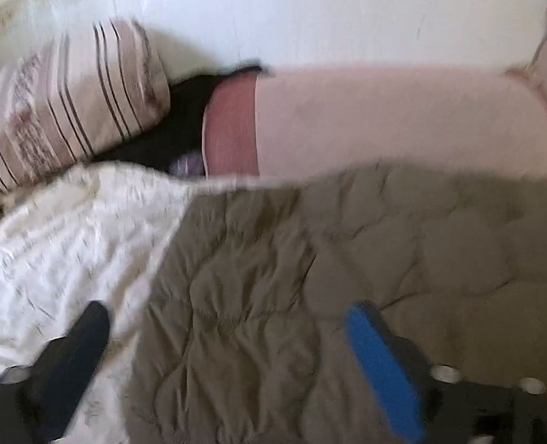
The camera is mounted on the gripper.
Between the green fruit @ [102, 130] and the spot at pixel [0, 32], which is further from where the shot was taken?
not found

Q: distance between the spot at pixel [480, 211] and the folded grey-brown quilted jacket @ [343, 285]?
17.1 centimeters

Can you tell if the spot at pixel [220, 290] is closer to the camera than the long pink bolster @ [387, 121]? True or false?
true

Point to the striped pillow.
[31, 132]

